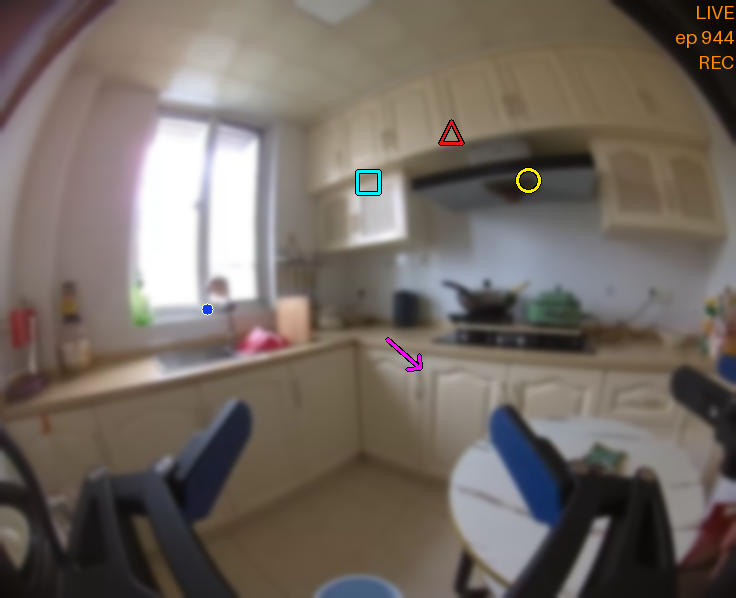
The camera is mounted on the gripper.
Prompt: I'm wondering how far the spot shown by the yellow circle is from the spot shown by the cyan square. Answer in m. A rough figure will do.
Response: 1.0 m

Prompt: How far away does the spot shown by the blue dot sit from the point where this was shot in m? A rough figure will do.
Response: 1.4 m

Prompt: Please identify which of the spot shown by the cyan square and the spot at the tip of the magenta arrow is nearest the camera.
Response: The spot at the tip of the magenta arrow

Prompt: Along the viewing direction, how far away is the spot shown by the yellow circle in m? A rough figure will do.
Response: 1.1 m

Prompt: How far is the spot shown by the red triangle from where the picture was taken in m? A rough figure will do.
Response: 1.2 m

